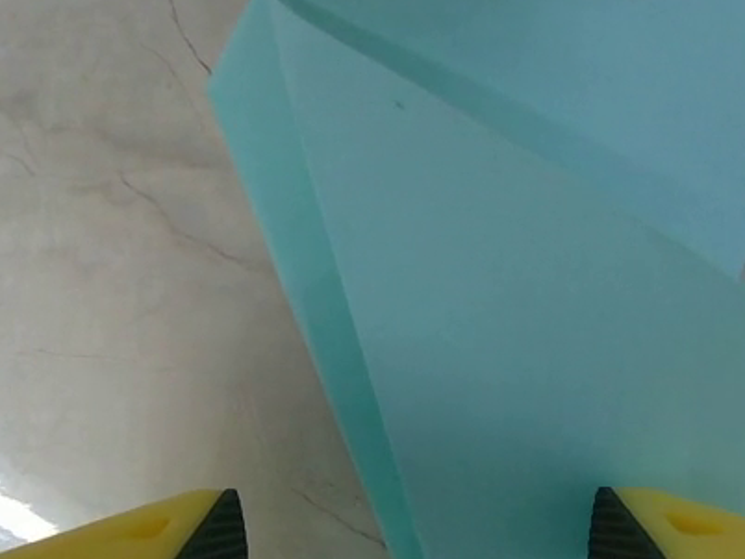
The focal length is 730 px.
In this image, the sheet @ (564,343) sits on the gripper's right.
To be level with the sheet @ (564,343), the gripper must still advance 1.2in.
